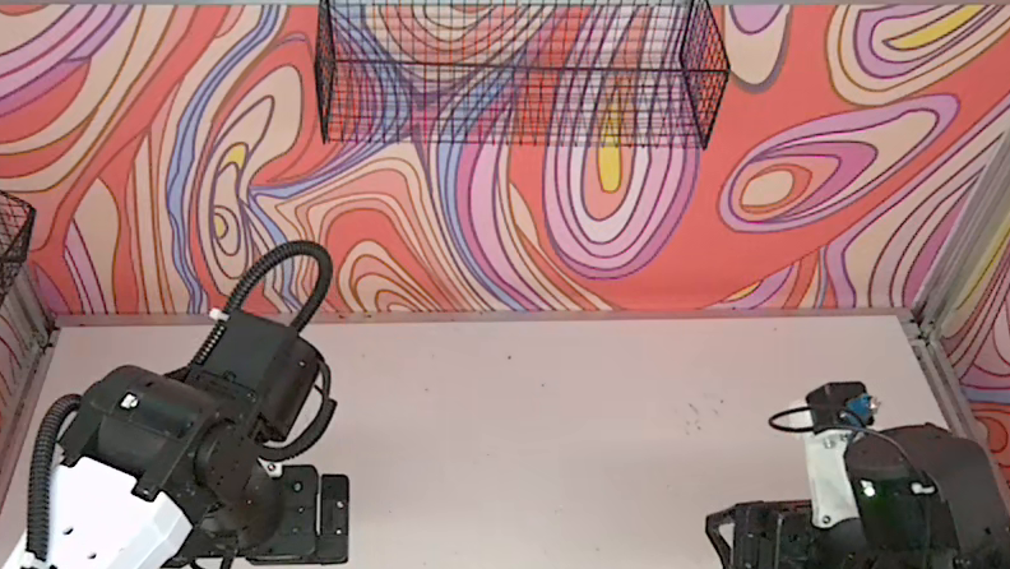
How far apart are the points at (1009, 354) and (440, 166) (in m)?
0.713
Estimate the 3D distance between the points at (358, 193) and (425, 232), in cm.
10.5
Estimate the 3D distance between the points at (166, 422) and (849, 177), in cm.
94.1
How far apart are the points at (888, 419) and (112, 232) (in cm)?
97.5
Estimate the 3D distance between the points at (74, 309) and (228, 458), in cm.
86.3
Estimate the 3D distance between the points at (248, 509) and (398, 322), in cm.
69.8
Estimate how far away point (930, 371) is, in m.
1.208
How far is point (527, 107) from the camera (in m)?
1.059
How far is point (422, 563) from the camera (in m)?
1.006
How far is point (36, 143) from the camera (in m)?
1.061
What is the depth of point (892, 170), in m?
1.112
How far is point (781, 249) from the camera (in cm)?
119.7
